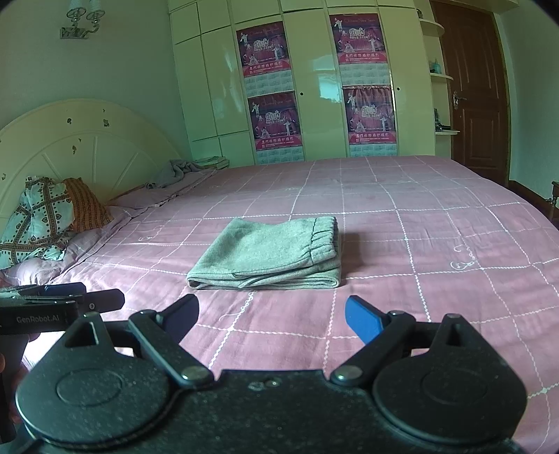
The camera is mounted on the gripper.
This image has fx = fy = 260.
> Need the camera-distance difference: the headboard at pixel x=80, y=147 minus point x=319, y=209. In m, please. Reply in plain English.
Behind point x=319, y=209, at a greater camera distance, sits the headboard at pixel x=80, y=147, by 0.26 meters.
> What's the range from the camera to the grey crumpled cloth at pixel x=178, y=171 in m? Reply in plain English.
Measured from the camera, the grey crumpled cloth at pixel x=178, y=171 is 1.45 meters away.
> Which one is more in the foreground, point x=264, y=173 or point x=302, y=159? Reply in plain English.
Depth-wise, of point x=264, y=173 and point x=302, y=159, the nearer is point x=264, y=173.
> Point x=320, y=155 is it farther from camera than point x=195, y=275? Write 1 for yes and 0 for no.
1
